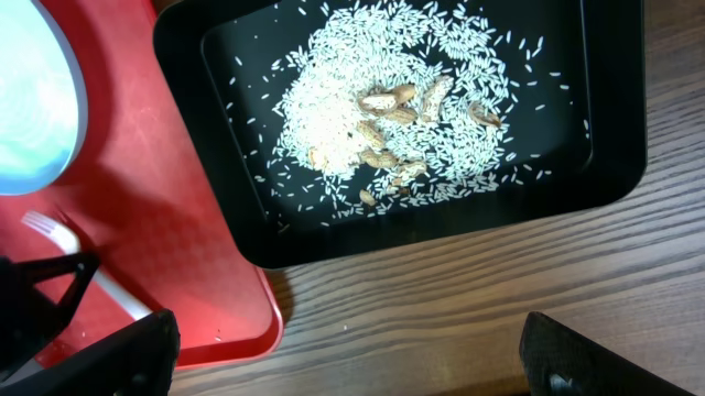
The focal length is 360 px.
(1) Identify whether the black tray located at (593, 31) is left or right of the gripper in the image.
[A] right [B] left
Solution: [A]
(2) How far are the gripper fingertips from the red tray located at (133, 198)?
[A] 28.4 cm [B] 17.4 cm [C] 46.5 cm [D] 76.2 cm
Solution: [A]
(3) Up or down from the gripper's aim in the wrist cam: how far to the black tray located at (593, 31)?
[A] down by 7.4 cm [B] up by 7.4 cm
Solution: [B]
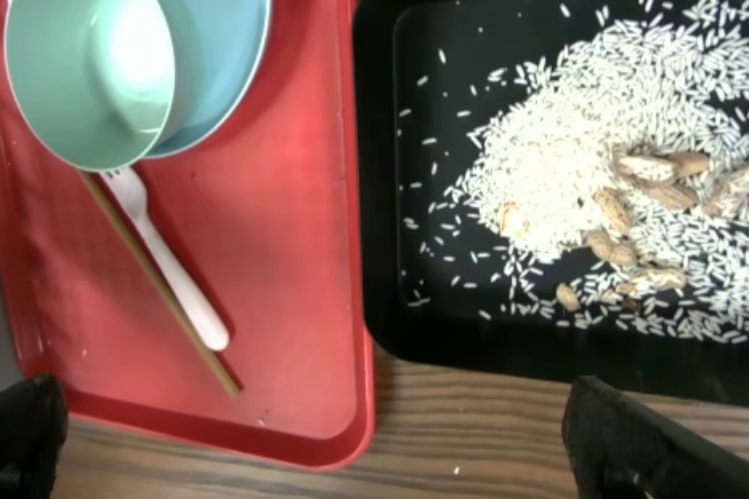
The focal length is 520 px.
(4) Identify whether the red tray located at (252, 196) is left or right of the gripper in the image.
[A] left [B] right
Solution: [A]
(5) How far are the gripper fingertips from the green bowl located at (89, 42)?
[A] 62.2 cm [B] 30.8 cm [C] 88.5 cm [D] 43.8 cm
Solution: [B]
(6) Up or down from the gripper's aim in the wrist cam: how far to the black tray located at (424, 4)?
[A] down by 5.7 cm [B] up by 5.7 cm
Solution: [B]
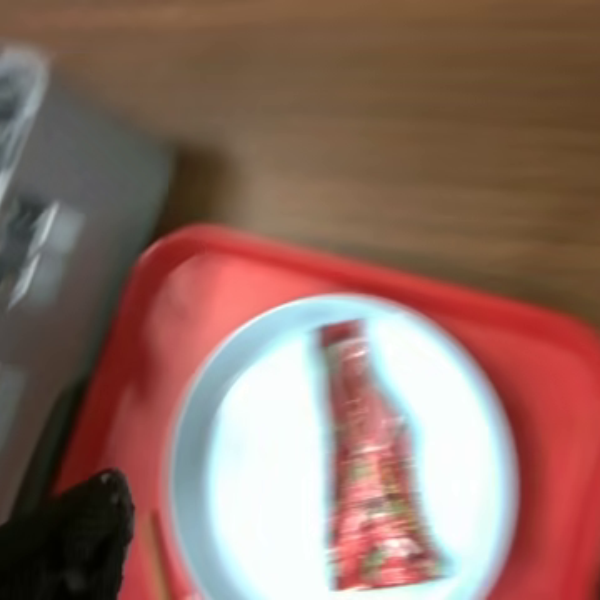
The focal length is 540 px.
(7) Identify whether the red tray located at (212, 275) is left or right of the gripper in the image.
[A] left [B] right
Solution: [A]
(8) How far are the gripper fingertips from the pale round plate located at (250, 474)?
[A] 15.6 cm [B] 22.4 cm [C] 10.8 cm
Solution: [B]
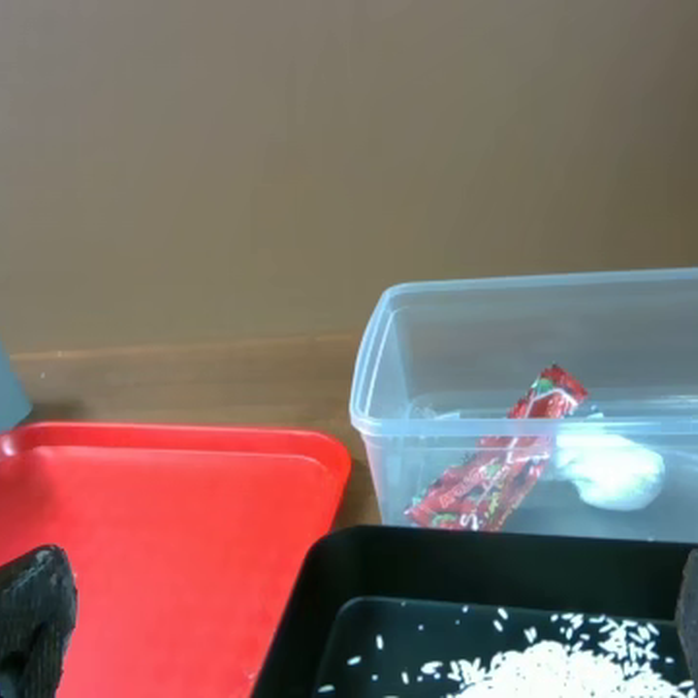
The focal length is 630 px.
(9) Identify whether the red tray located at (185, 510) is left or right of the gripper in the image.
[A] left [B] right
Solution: [A]
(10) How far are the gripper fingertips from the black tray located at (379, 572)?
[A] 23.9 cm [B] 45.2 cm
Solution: [A]
